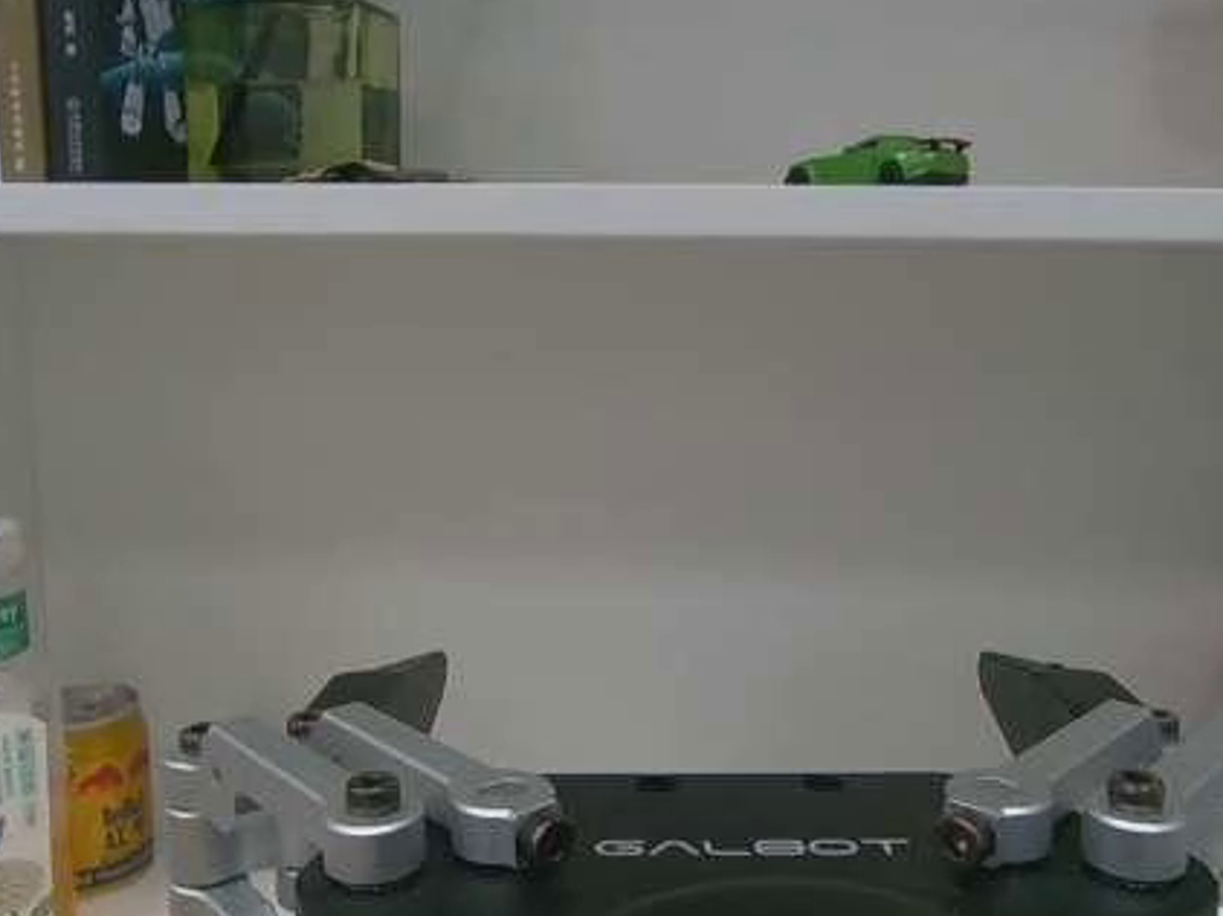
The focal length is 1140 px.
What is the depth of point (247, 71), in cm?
52.6
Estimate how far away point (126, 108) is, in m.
0.49
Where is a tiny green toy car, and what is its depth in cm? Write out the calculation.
Pixel: (888, 157)
Edge pixels: (807, 160), (969, 160)
Apparent span = 969 − 807 = 162 px
Real span ≈ 6.9 cm
Depth = focal length × real span / apparent span = 1140 × 6.9 / 162 = 48.6 cm
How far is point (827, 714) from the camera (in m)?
0.68
